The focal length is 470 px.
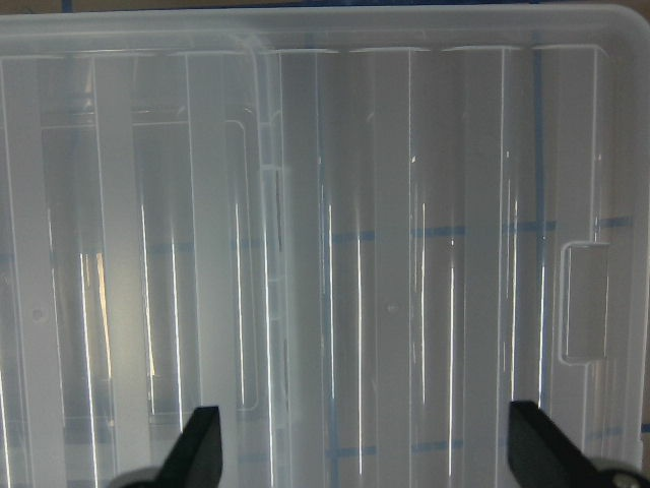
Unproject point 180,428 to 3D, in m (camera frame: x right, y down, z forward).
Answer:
(-0.103, 0.128, 0.319)

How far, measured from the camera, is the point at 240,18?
0.31 meters

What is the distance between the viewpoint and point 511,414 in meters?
0.14

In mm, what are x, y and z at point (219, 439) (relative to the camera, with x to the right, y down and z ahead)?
(-34, 61, 144)

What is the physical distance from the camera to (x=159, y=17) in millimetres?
306

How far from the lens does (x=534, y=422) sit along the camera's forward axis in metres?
0.13

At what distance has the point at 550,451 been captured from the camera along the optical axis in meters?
0.12

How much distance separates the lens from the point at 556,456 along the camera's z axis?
11.5 cm

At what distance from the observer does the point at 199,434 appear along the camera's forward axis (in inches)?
4.95

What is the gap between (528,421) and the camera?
0.432 feet

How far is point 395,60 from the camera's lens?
1.033 feet
